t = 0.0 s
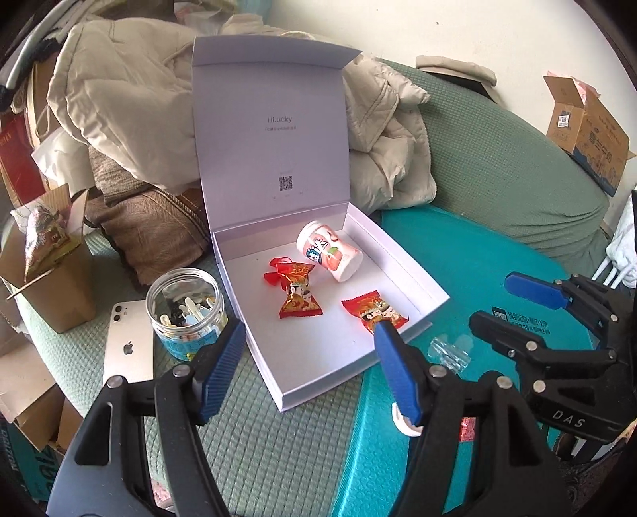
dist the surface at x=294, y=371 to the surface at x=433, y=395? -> 0.197 meters
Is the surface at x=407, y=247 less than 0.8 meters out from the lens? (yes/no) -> yes
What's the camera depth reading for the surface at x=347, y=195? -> 0.384 meters
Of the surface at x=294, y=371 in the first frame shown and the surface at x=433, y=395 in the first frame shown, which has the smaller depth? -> the surface at x=433, y=395 in the first frame shown
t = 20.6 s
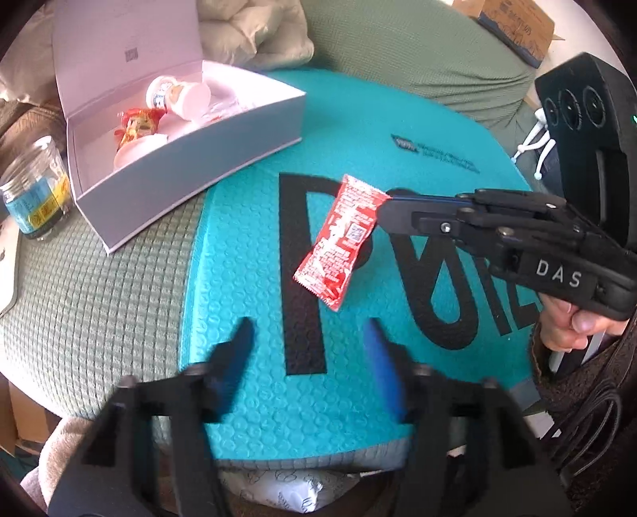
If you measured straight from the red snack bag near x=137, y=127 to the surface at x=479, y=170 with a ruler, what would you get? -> 0.519 meters
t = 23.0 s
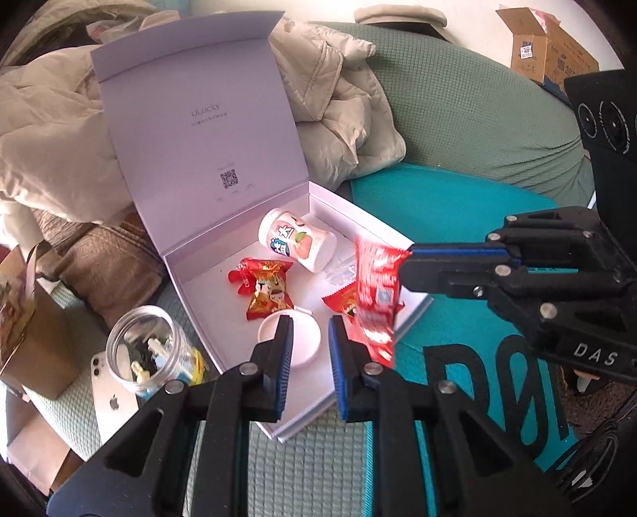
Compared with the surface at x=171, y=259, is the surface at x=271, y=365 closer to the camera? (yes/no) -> yes
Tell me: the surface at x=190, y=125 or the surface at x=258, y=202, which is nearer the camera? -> the surface at x=190, y=125
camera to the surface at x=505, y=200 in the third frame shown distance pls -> 0.426 meters
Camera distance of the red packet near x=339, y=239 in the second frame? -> 0.140 meters
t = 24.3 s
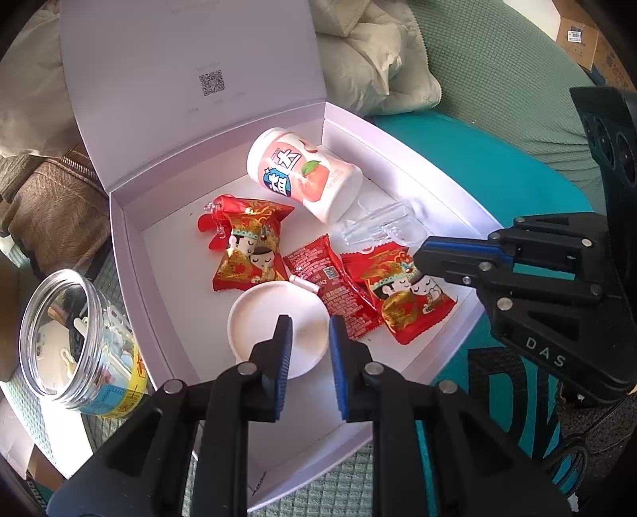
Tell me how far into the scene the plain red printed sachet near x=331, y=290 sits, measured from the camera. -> 0.157 meters
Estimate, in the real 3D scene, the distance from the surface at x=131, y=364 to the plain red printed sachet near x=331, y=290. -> 0.131 meters
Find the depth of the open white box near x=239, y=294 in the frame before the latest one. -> 0.272 meters
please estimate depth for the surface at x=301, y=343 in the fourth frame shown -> 0.125 meters
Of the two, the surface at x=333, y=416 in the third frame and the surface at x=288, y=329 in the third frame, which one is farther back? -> the surface at x=333, y=416 in the third frame
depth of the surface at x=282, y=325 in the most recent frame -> 0.107 meters
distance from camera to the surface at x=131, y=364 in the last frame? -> 0.096 meters
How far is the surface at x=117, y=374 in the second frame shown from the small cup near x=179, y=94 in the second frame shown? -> 0.278 meters
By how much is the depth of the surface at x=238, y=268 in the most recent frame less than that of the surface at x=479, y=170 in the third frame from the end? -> 0.199 meters
